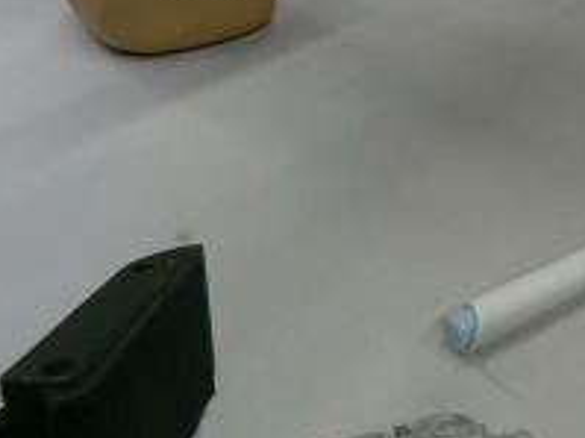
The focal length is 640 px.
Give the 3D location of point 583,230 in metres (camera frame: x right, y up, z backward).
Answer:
(0.098, -0.004, -0.202)

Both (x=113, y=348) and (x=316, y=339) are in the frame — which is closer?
(x=113, y=348)

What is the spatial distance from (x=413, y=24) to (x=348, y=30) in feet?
0.10

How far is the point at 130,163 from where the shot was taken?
0.23m

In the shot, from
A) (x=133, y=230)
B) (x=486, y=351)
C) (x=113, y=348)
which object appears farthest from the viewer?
(x=133, y=230)

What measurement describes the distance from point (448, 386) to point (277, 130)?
0.12 m

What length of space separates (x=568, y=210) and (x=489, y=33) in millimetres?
118

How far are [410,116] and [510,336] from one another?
10.4cm

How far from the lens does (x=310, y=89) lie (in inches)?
10.13

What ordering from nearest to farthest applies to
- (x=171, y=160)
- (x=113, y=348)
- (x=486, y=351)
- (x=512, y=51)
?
(x=113, y=348), (x=486, y=351), (x=171, y=160), (x=512, y=51)

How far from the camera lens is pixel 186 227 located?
0.671ft

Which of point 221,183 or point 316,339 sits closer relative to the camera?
point 316,339

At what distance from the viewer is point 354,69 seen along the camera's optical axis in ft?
0.88

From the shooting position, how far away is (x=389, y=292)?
0.18 m

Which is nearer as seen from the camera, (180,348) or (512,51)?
(180,348)

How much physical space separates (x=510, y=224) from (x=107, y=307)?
6.08 inches

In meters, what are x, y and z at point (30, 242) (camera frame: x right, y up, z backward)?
(-0.075, -0.007, -0.201)

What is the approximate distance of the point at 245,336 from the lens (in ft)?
0.58

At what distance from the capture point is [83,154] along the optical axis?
0.23 meters

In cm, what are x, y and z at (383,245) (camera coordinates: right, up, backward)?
(2.9, -0.8, -19.8)

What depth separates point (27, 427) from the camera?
2.65 inches

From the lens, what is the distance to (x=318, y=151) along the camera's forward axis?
0.23 m

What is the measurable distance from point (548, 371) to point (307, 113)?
0.431 ft
